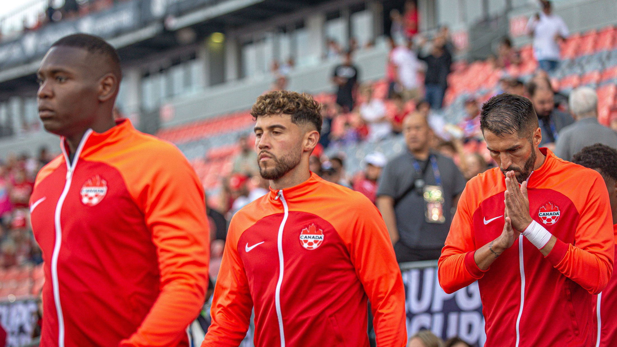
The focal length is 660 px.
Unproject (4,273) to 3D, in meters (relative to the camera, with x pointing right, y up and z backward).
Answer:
(-5.82, -1.92, -12.66)

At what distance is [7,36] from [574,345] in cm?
3747

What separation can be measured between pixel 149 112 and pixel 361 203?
1078 inches

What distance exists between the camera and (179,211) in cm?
260

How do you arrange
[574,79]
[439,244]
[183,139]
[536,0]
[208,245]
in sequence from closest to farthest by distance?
[208,245] → [439,244] → [574,79] → [536,0] → [183,139]

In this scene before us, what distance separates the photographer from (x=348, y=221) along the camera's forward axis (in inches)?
128

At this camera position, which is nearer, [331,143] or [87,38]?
[87,38]

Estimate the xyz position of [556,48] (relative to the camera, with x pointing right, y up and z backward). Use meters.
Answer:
(4.69, 2.37, -12.50)

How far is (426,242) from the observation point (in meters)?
5.91

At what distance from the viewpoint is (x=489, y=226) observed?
3.14 meters

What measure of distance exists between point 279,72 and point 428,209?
17447 millimetres

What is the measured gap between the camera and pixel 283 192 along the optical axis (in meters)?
3.41

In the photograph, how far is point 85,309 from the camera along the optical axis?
8.55ft

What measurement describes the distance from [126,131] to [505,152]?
171 centimetres

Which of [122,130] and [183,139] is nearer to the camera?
[122,130]

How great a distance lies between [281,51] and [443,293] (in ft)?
70.5

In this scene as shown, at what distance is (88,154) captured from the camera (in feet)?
9.13

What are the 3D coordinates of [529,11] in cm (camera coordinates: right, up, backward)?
(556, 407, -1664)

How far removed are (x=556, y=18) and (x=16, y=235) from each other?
1148 centimetres

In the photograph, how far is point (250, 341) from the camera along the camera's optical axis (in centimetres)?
625

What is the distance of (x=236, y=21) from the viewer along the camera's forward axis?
27.2 meters

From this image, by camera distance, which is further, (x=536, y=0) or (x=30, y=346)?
(x=536, y=0)

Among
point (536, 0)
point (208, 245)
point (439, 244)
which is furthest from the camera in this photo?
point (536, 0)
